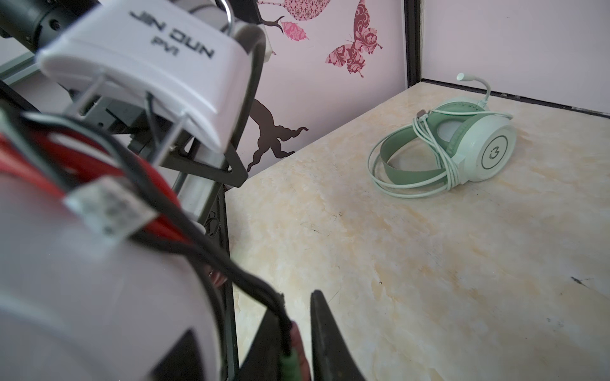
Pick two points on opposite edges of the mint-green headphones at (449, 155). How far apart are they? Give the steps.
True size ~ 15.1 cm
Endpoints: (417, 116), (470, 180)
Apparent size = sqrt((470 - 417)**2 + (180 - 116)**2) = 83 px
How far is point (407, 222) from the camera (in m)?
0.36
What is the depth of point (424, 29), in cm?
63.5
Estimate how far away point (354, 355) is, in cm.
26.4
